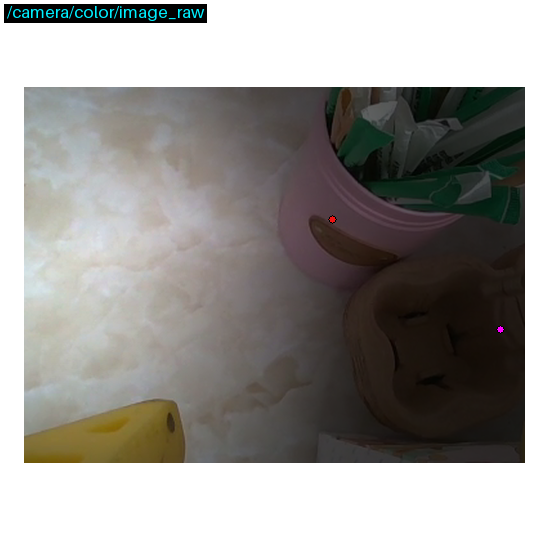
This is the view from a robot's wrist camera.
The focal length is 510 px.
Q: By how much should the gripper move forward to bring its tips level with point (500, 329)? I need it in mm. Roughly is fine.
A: 197
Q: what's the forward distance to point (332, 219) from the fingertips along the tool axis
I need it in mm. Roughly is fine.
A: 196
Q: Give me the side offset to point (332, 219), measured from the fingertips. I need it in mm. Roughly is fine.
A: left 12
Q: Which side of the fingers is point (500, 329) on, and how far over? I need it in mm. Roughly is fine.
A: right 94
